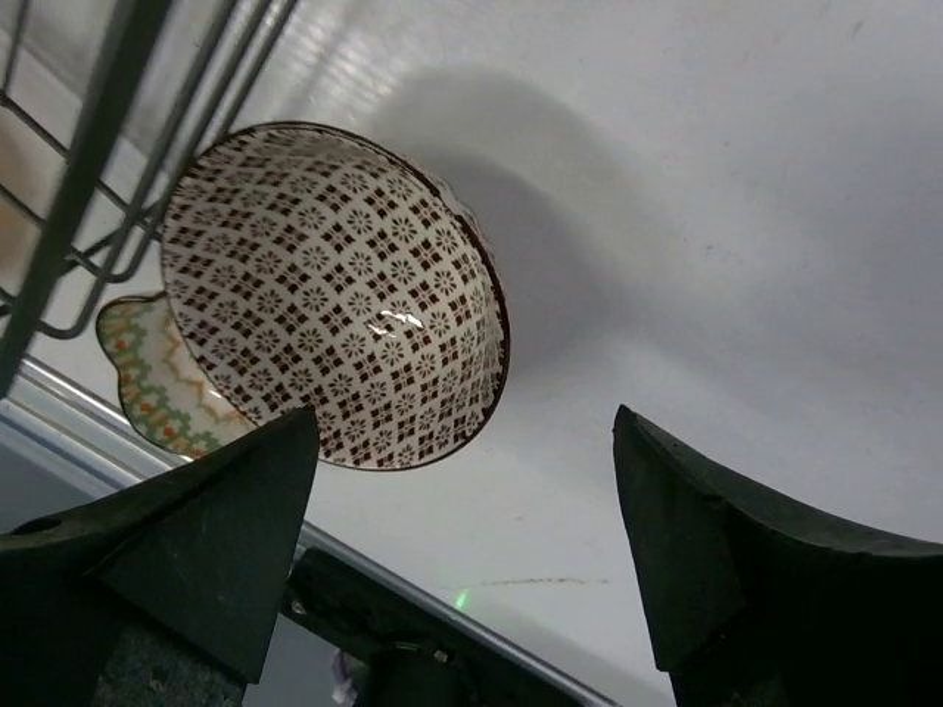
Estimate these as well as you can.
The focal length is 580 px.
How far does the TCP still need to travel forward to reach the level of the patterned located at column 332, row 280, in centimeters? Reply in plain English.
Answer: That'd be 8.4 centimetres.
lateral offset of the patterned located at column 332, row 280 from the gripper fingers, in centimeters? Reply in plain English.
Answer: Best guess: 5.4 centimetres left.
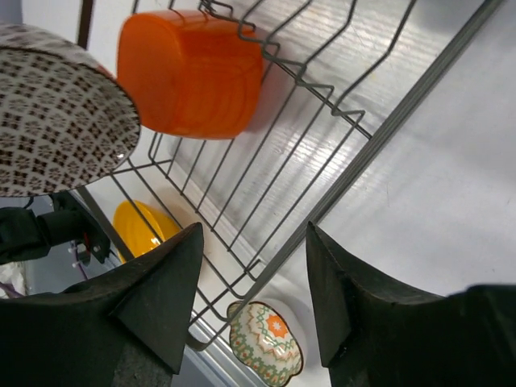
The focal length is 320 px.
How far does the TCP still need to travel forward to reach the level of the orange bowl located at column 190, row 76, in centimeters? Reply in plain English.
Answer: That'd be 12.8 centimetres.
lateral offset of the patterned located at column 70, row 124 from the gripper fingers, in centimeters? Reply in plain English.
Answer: Best guess: 11.2 centimetres left.
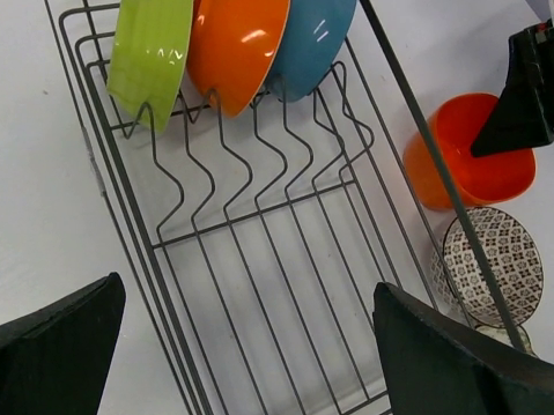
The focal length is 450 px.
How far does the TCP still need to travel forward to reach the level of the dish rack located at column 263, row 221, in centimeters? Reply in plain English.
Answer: That'd be 19.5 centimetres.
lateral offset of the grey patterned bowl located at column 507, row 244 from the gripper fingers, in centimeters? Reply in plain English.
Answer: Best guess: 24.9 centimetres right.
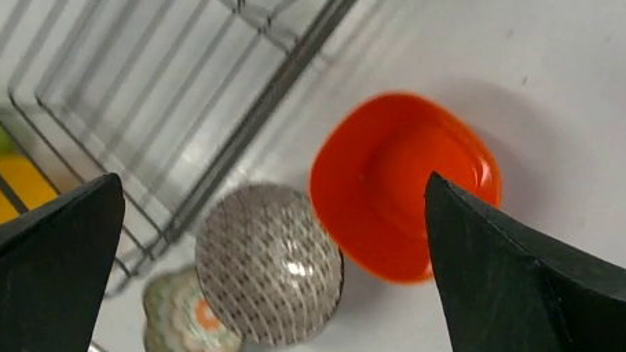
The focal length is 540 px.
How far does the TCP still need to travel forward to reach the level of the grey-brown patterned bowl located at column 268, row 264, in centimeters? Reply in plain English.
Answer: That'd be 11.1 centimetres.
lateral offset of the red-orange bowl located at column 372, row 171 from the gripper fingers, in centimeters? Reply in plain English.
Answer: Best guess: 6.7 centimetres right.
